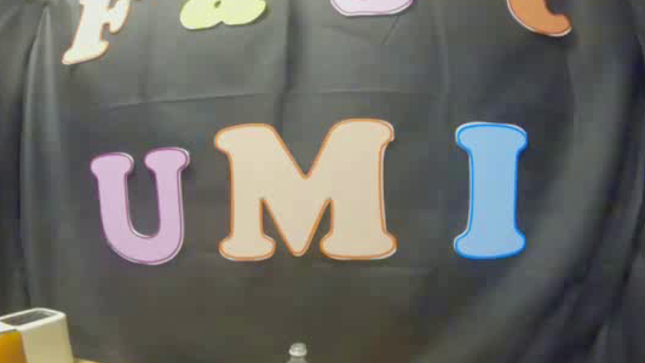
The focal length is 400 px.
Q1. Using depth, how far is the spot at column 550, row 121 from the spot at column 223, row 350? Roughly is fine.
A1. Straight-line distance, the spot at column 550, row 121 to the spot at column 223, row 350: 96 cm.

Q2. The spot at column 412, row 271 — depth? Roughly is fine.
A2. Along the camera's viewing axis, the spot at column 412, row 271 is 77 cm out.

Q3. Need depth of the spot at column 193, row 80 from the camera. Roughly is fine.
A3. The range from the camera to the spot at column 193, row 80 is 86 cm.

